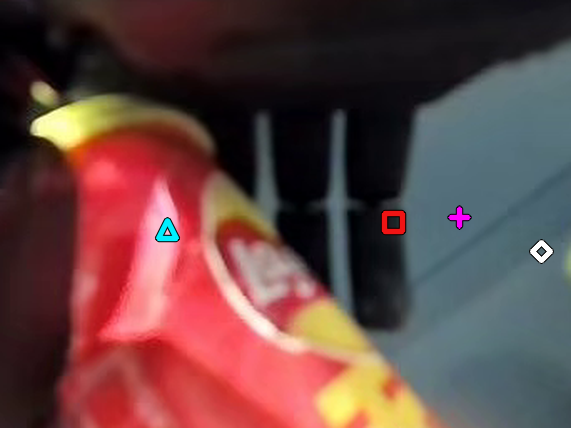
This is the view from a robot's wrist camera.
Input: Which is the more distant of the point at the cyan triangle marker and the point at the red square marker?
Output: The point at the red square marker.
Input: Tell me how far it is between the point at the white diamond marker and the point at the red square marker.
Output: Approximately 31.0 cm.
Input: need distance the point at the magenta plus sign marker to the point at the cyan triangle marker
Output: Approximately 36.5 cm.
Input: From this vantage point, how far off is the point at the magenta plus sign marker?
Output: Approximately 40.2 cm.
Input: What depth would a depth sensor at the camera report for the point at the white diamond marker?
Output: Approximately 38.2 cm.
